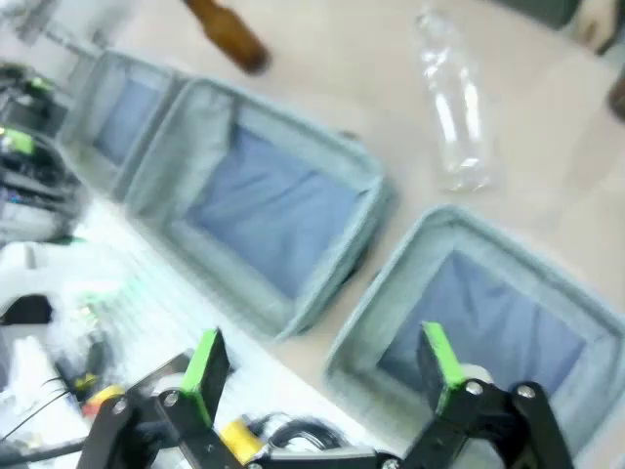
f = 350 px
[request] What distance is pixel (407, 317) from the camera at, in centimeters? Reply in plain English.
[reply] Pixel (407, 317) lies at roughly 38.1 cm from the camera.
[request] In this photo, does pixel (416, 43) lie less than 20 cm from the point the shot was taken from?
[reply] nope
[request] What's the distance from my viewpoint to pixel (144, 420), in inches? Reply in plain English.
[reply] The camera is separated from pixel (144, 420) by 3.4 in.
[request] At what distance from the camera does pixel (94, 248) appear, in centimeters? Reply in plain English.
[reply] Seen from the camera, pixel (94, 248) lies at a depth of 74.9 cm.
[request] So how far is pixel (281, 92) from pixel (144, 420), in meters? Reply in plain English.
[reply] Pixel (144, 420) lies at a distance from pixel (281, 92) of about 0.477 m.
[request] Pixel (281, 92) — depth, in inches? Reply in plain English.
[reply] Relative to the camera, pixel (281, 92) sits at a depth of 18.9 in.
